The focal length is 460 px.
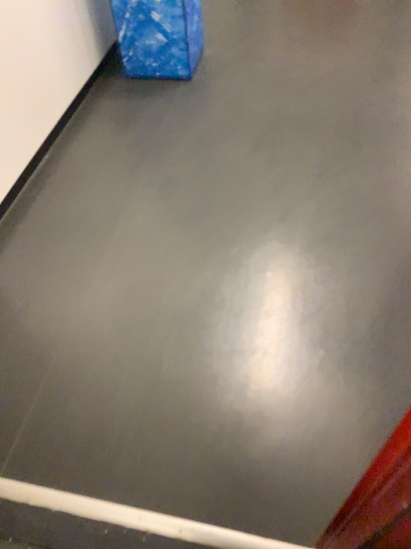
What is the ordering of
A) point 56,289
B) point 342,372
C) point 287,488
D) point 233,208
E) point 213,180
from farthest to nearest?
point 213,180 → point 233,208 → point 56,289 → point 342,372 → point 287,488

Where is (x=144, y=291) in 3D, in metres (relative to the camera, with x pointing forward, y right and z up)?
(1.53, -0.21, -0.06)

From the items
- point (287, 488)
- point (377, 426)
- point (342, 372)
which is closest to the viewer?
point (287, 488)

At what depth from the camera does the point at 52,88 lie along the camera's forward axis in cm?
197

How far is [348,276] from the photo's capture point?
1.52 meters

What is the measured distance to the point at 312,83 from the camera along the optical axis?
231 cm

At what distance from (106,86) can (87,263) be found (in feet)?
4.10

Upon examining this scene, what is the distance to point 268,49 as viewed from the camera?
2.57m

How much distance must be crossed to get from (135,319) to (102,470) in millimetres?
462

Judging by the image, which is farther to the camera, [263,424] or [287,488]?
[263,424]

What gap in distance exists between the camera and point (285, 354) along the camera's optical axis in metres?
1.36

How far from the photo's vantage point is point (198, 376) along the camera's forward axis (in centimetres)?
132

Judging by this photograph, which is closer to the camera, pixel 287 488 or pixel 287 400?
pixel 287 488

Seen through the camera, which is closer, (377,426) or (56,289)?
(377,426)

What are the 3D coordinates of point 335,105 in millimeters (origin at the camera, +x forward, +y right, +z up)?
(2177, 622, 804)

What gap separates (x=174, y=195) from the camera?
184 centimetres

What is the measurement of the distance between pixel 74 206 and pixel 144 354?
2.53 feet

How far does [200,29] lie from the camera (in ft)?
8.30

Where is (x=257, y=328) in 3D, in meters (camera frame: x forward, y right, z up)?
(1.42, 0.16, -0.17)

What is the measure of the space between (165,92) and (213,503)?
1949 mm

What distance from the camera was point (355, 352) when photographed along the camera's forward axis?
1349 mm

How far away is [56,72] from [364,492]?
2.00 m

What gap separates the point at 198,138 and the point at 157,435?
135 cm
